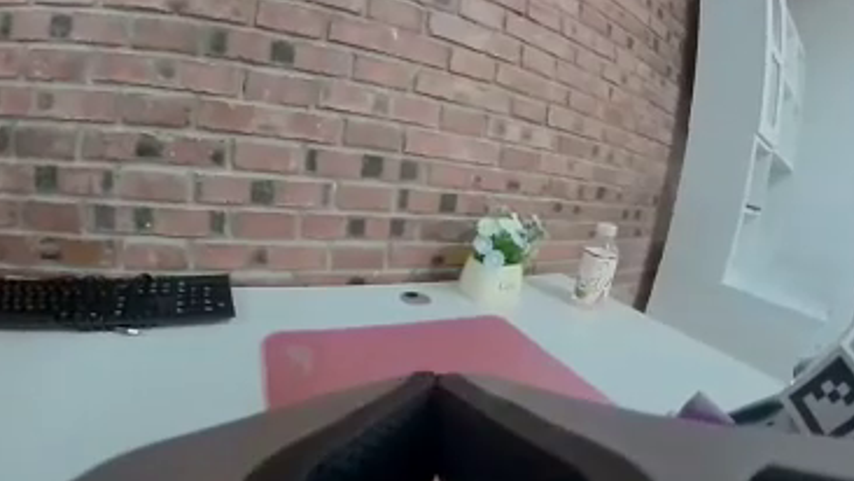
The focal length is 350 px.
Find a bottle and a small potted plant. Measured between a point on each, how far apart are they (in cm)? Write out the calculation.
Bottle: at (596, 269), depth ~ 68.5 cm
Small potted plant: at (502, 248), depth ~ 63.3 cm
Offset in the image plane ~ 21.6 cm
Depth offset = 68.5 - 63.3 = 5.2 cm
Distance = sqrt(offset in the image plane**2 + depth offset**2) = sqrt(21.6**2 + 5.2**2) = 22.2 cm
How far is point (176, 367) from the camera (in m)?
0.331
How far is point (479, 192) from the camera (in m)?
0.783
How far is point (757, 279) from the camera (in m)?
1.044
